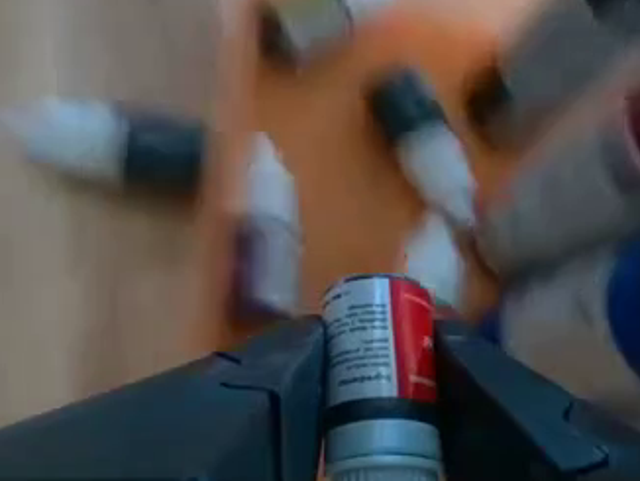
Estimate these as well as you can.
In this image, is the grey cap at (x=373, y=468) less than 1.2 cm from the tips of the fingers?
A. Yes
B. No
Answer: B
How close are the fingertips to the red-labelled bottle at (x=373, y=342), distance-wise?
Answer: 1.6 cm
